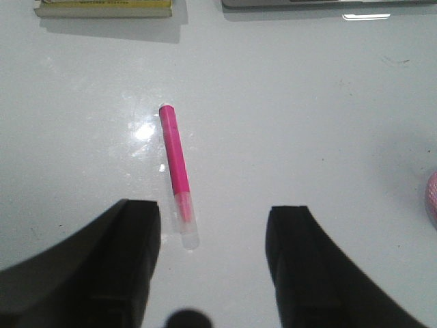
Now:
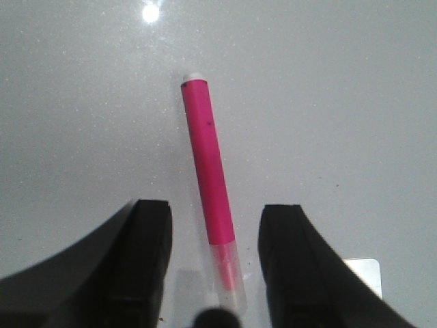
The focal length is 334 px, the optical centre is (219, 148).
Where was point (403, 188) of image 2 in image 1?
[294, 166]
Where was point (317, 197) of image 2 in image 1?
[241, 171]
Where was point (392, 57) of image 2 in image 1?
[281, 97]
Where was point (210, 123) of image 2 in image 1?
[175, 127]
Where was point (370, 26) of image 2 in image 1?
[267, 82]
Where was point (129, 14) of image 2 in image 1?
[130, 77]
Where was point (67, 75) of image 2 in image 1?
[93, 107]
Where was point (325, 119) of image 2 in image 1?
[244, 129]
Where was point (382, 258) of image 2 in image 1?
hidden
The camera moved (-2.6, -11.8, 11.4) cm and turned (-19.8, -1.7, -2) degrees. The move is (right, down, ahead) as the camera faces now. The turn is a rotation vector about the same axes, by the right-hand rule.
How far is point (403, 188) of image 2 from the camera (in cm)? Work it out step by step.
In image 1: (294, 166)
Lens distortion: small
Without the rotation = (294, 166) rotated by (19.8, 1.7, 2) degrees = (309, 50)
Parallax in y = 50 − 188 = -138 px
Pixels from centre = 50 − 148 = -98 px
Depth = (focal length × move down − pixels from centre × move ahead) ÷ parallax = (334 × (-11.8) − (-98) × 11.4) ÷ (-138) = (-3941.2 − (-1117.2)) ÷ (-138) = -2824 ÷ (-138) = 20.5 cm
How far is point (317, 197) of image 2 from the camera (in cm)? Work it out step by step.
In image 1: (241, 171)
Lens distortion: small
Without the rotation = (241, 171) rotated by (19.8, 1.7, 2) degrees = (253, 54)
Parallax in y = 54 − 197 = -143 px
Pixels from centre = 54 − 148 = -94 px
Depth = (focal length × move down − pixels from centre × move ahead) ÷ parallax = (334 × (-11.8) − (-94) × 11.4) ÷ (-143) = (-3941.2 − (-1071.6)) ÷ (-143) = -2869.6 ÷ (-143) = 20.1 cm
